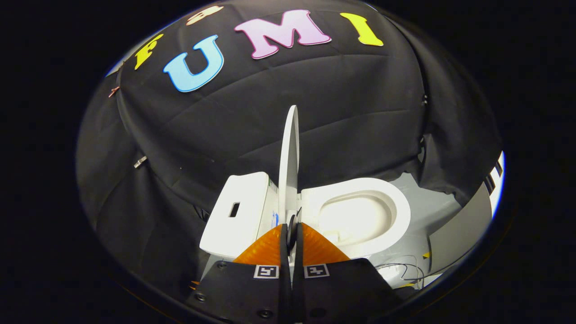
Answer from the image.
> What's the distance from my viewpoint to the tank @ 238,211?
Approximately 16.9 inches.
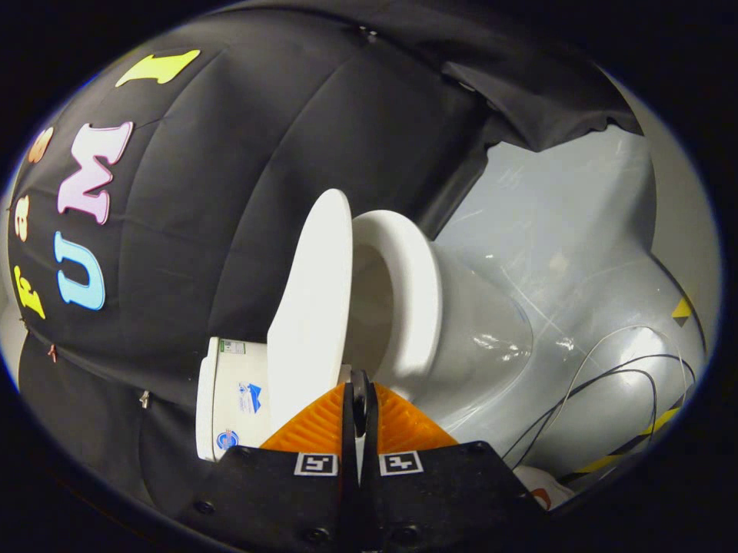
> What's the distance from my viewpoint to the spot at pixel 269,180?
Approximately 24.2 inches.
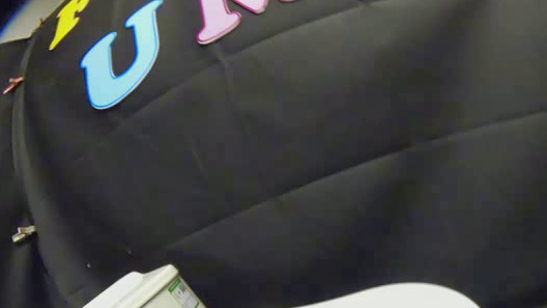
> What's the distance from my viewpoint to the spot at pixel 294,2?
Approximately 28.1 inches.
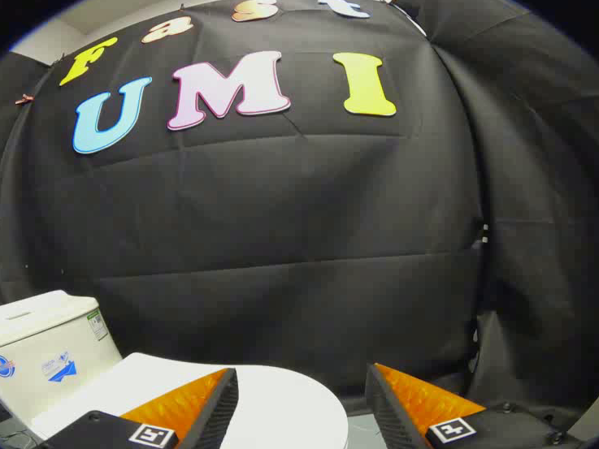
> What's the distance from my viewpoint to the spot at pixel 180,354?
Approximately 27.0 inches.
